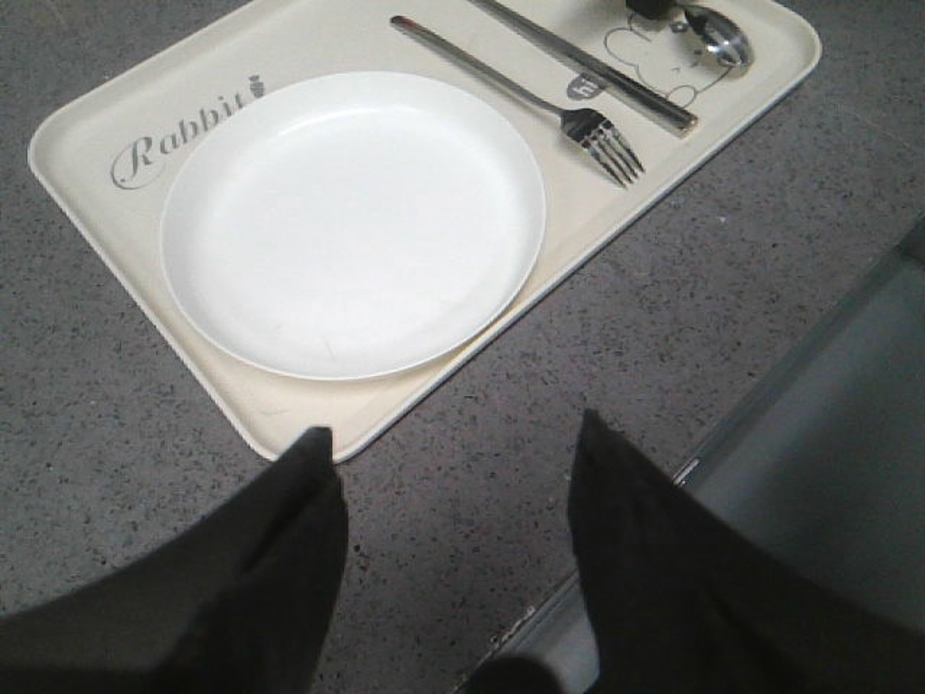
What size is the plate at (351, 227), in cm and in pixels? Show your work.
Real size ≈ 18.3 cm
Edge pixels: (161, 226), (544, 226)
Apparent size = 544 - 161 = 383 px
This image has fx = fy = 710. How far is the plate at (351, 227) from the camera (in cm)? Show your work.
Depth = focal length · real size / apparent size = 710 · 18.3 / 383 = 33.9 cm
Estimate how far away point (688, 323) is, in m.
0.325
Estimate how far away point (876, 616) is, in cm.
6.9
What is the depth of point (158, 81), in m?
0.412
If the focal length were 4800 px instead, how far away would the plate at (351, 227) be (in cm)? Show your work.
Depth = focal length · real size / apparent size = 4800 · 18.3 / 383 = 229.3 cm
